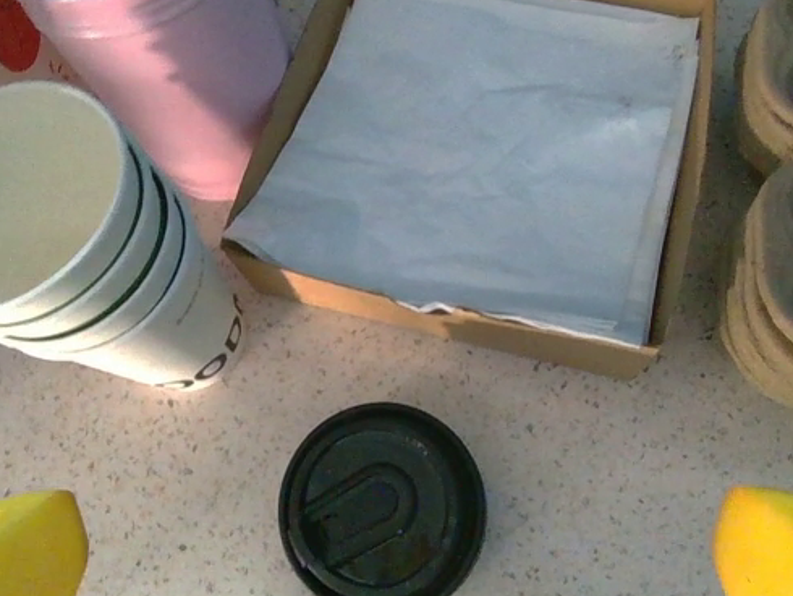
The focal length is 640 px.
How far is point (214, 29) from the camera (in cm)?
28.3
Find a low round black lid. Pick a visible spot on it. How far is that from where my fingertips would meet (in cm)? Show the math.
Where the fingertips would meet: pixel (397, 522), depth ≈ 9.3 cm
Low round black lid: pixel (381, 510), depth ≈ 26.1 cm
Forward = object depth − fingertip depth = 26.1 − 9.3 = 16.8 cm
Right of the fingertips ≈ -0.4 cm
Down from the fingertips ≈ 5.8 cm
Total distance = √(forward² + right² + down²) = √(16.8² + (-0.4)² + 5.8²) = 17.8 cm
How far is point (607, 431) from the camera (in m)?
0.308
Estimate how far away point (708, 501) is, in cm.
29.1
